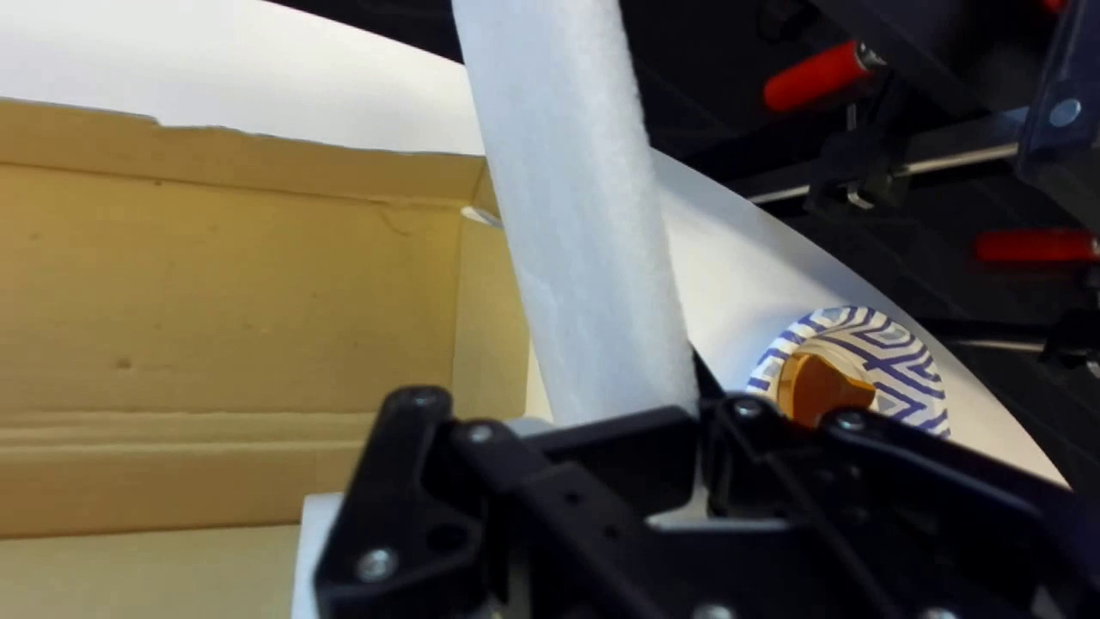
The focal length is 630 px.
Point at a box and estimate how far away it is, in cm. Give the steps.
Position in the image: (253, 278)
Endpoints: (264, 137), (264, 524)
Span in pixels = 524 − 137 = 387 px
Real span ≈ 18.9 cm
Distance = focal length × real span ÷ span in pixels = 630 × 18.9 ÷ 387 = 30.8 cm
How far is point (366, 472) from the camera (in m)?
0.10
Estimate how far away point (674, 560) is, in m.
0.08
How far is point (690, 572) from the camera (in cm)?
7.6
